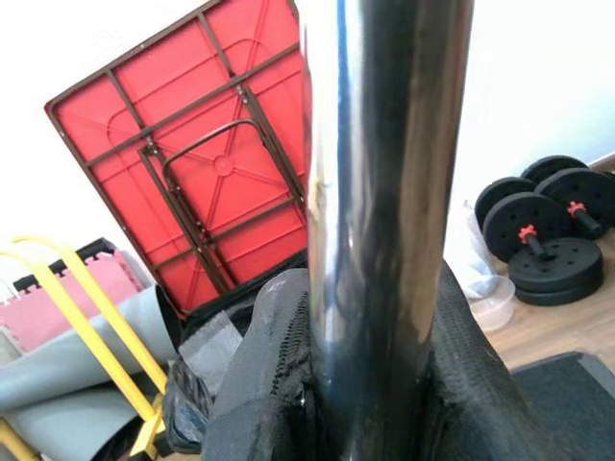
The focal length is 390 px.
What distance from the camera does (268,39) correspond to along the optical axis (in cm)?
113.6

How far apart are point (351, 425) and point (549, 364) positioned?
0.86 m

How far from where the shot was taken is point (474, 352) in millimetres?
61

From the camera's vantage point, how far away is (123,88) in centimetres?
118.5

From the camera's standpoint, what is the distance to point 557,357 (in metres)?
0.75

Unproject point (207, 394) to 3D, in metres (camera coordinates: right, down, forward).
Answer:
(-0.206, 0.347, 0.799)

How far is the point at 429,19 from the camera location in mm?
44

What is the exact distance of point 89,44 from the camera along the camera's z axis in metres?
1.15

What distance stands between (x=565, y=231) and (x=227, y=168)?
0.96 meters

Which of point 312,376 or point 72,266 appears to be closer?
point 312,376

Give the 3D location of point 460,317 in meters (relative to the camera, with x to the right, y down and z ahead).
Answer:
(0.027, 0.016, 0.067)

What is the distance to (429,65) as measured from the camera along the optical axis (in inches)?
1.83

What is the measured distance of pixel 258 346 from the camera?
6.4cm

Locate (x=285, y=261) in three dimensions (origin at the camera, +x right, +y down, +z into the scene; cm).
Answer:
(-5.7, 9.6, 103.5)

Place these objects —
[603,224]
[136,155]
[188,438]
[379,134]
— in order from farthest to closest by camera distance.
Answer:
1. [136,155]
2. [603,224]
3. [188,438]
4. [379,134]

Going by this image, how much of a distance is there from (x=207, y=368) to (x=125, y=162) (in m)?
0.74

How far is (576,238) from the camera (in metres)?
0.93

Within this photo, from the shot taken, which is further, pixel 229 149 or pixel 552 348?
pixel 229 149

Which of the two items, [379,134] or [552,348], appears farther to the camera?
[552,348]

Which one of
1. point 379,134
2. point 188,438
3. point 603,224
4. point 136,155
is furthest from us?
point 136,155

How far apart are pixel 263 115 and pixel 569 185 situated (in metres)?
0.85

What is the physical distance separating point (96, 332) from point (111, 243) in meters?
0.36

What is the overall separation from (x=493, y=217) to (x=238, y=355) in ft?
3.49
